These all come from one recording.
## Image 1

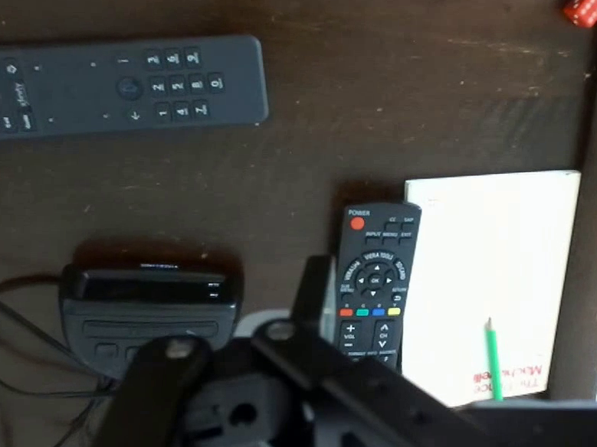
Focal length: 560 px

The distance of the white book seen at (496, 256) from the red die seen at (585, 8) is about 6.7 inches.
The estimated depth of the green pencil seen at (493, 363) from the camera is 16.1 inches.
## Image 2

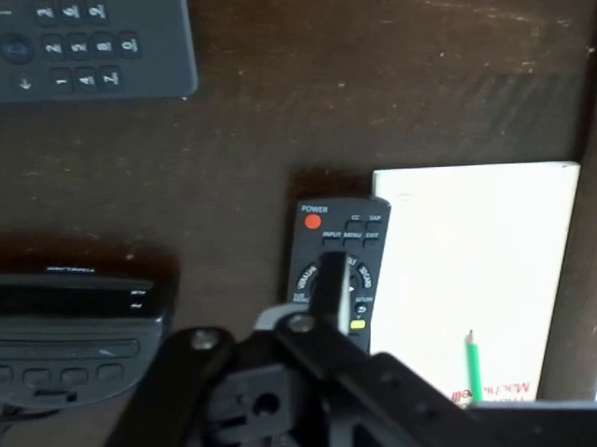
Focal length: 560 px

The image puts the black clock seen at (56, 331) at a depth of 10.6 inches.
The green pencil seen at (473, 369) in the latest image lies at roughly 14.1 inches from the camera.
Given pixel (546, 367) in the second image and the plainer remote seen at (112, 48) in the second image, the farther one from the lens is pixel (546, 367) in the second image.
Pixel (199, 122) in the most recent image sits 11.1 inches from the camera.
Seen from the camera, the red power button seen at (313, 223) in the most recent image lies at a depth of 11.2 inches.
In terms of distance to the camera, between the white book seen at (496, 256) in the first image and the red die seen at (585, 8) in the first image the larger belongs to the white book.
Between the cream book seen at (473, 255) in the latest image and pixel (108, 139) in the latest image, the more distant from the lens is the cream book seen at (473, 255) in the latest image.
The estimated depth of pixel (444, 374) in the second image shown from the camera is 14.2 inches.
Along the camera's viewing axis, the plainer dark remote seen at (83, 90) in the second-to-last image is 11.5 inches out.
